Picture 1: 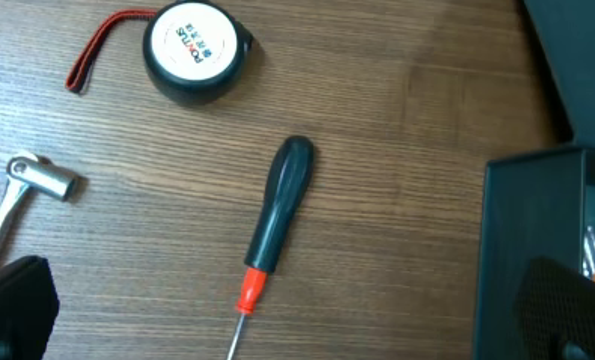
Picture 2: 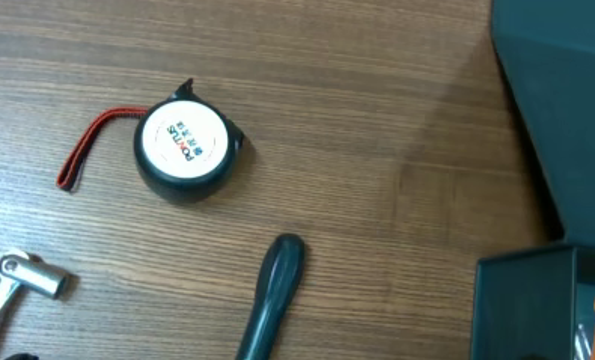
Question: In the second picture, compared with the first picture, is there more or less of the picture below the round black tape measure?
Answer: less

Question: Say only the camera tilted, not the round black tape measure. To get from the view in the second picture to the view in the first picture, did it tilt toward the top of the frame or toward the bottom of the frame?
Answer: toward the bottom of the frame

